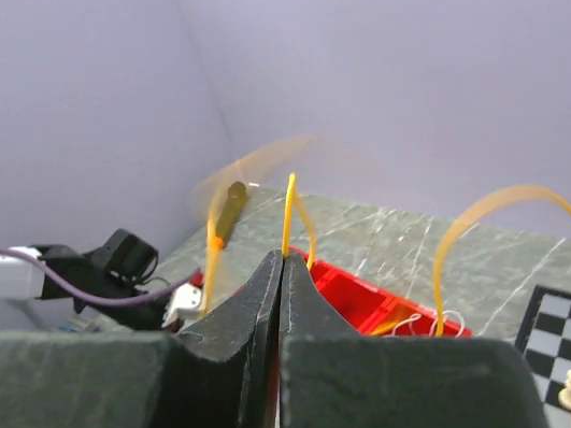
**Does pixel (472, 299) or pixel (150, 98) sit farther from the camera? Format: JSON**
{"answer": "pixel (150, 98)"}

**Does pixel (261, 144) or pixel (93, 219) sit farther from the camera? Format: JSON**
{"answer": "pixel (261, 144)"}

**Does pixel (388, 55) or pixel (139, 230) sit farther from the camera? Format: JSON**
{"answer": "pixel (139, 230)"}

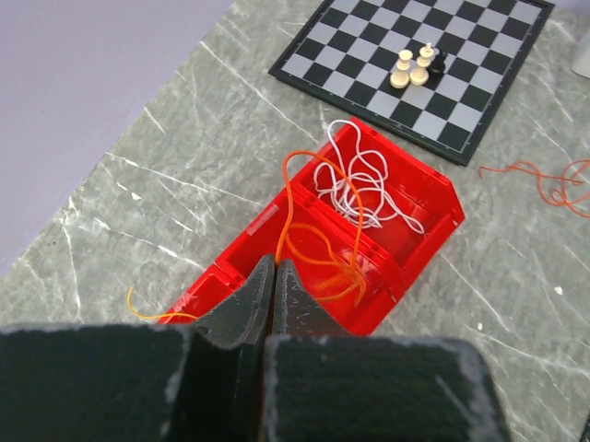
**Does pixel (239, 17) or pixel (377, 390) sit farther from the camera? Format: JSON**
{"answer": "pixel (239, 17)"}

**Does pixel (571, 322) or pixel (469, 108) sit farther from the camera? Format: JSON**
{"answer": "pixel (469, 108)"}

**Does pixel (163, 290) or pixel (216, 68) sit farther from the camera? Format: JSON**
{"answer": "pixel (216, 68)"}

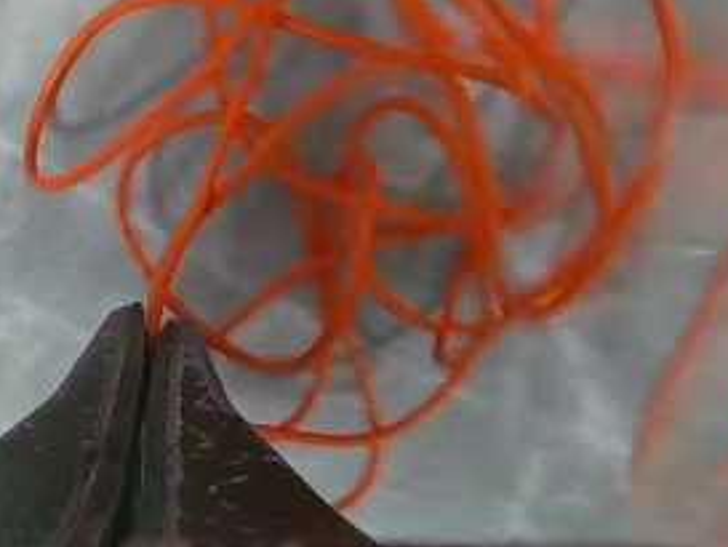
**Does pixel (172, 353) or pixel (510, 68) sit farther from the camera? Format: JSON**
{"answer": "pixel (510, 68)"}

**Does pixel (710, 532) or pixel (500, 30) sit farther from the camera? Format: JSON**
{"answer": "pixel (710, 532)"}

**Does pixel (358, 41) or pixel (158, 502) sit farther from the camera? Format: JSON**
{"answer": "pixel (358, 41)"}

